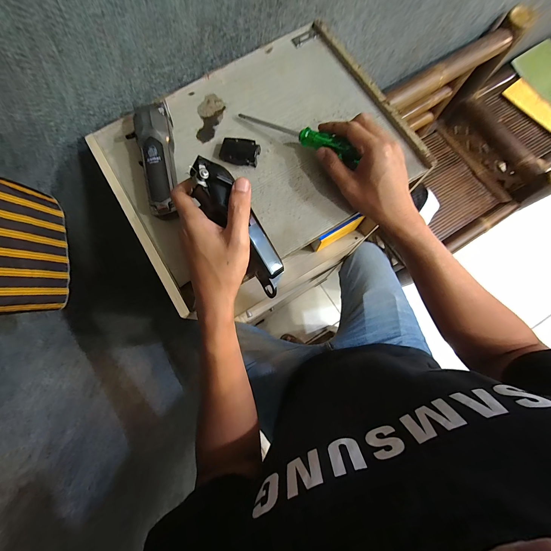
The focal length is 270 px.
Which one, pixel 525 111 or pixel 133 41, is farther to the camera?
pixel 525 111

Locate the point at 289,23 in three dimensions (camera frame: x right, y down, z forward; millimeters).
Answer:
(24, -422, 446)

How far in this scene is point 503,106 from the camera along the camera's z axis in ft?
3.481

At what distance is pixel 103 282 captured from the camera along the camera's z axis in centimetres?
70.0

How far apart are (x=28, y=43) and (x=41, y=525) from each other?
532mm

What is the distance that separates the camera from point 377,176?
1.008 feet

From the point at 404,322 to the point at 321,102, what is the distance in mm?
503

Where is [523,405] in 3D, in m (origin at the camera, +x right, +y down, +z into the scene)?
(0.208, 0.109, 0.223)

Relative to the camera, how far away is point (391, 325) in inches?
24.47

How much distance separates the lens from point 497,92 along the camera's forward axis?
41.71 inches

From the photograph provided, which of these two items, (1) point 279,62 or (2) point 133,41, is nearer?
(2) point 133,41

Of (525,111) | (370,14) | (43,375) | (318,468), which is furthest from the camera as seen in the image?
(525,111)

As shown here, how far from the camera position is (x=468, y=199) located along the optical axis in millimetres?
999

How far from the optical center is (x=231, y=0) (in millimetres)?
369

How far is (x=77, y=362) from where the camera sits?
0.470 metres

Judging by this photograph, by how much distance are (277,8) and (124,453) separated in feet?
2.496

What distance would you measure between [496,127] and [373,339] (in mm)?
914

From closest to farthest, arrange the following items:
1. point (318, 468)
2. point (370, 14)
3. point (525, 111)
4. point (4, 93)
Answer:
point (318, 468) → point (4, 93) → point (370, 14) → point (525, 111)

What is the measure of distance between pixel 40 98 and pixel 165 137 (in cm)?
17.0

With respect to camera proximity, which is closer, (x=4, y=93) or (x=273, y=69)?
(x=4, y=93)

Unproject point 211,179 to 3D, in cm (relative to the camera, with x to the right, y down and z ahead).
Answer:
(-6.8, -10.2, 28.2)

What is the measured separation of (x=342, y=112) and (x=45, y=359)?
1.943 ft

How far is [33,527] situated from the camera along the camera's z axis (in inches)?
11.10
